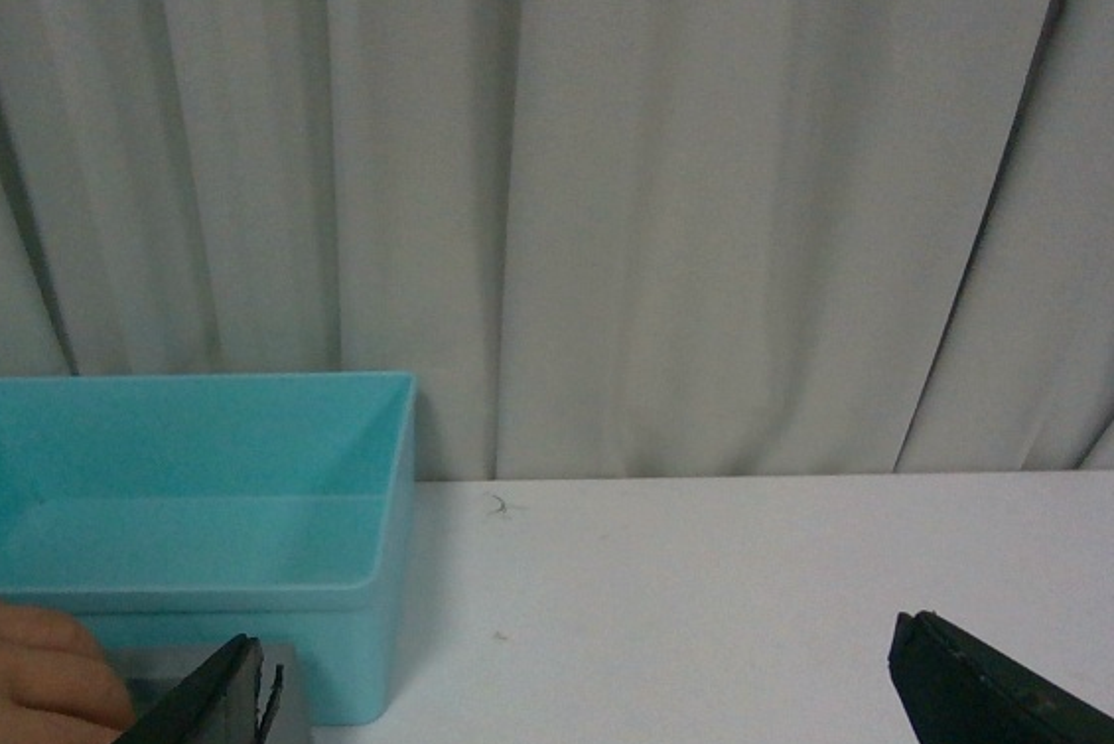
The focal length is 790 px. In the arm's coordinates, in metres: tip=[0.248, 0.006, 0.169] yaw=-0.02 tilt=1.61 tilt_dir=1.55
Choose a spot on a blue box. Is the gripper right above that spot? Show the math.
Blue box: pixel (346, 646)
Going straight down, the gripper lands: below the picture
Offset right in the picture ≈ -0.078 m
Offset up in the picture ≈ 0.216 m
Picture right, in the arm's axes = (cos(yaw), sin(yaw)) = (cos(-0.02), sin(-0.02)) = (1.000, -0.020)
Picture up, in the arm's axes = (-sin(yaw), cos(yaw)) = (0.020, 1.000)
Move = offset right × picture right + offset up × picture up = -0.078 × (1.000, -0.020) + 0.216 × (0.020, 1.000) = (-0.074, 0.218) m
Goal = tip + move = (0.248, 0.006) + (-0.074, 0.218) = (0.174, 0.224) m
Distance to move = √((-0.074)² + 0.218²) = 0.230 m
Lined up (within 0.02 m)? 0.230 ≥ 0.02, so no
